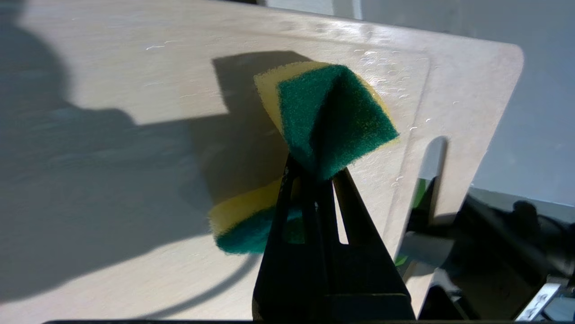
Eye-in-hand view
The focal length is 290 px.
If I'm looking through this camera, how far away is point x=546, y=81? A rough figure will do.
About 40 cm.

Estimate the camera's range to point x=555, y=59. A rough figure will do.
About 38 cm.

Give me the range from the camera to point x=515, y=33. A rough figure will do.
About 39 cm.

